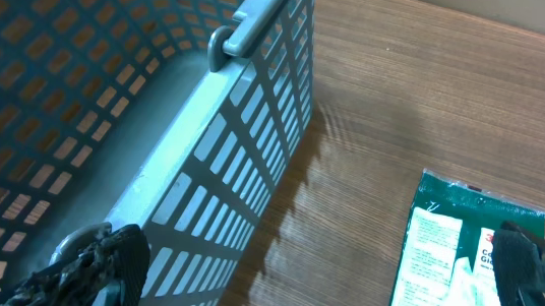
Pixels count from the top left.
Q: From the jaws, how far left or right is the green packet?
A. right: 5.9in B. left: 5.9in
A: A
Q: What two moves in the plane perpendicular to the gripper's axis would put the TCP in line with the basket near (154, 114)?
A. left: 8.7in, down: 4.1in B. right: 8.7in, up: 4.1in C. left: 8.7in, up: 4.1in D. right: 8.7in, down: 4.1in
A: A
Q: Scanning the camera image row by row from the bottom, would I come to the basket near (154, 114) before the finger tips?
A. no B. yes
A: A
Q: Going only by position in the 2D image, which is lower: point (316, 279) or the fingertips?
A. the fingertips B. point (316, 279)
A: B
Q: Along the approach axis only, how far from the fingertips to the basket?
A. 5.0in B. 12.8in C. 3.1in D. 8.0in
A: B
